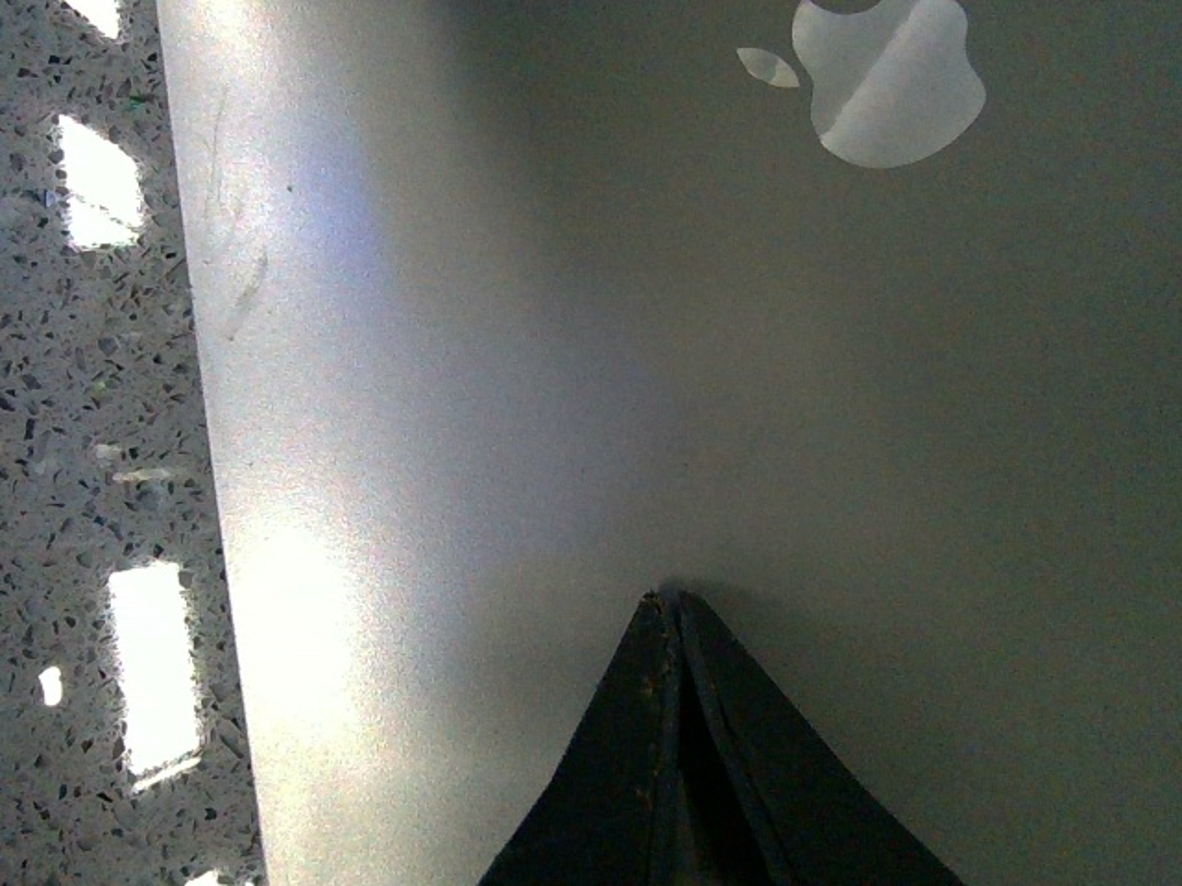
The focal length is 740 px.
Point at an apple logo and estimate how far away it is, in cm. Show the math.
Pixel: (887, 78)
Opposite edges: (813, 83), (981, 83)
Size in pixels = 981 - 813 = 168 px
True size ~ 2.4 cm
Distance from the camera = focal length * true size / size in pixels = 740 * 2.4 / 168 = 10.6 cm
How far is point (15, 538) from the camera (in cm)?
11.1
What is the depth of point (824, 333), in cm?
10.2
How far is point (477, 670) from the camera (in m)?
0.10
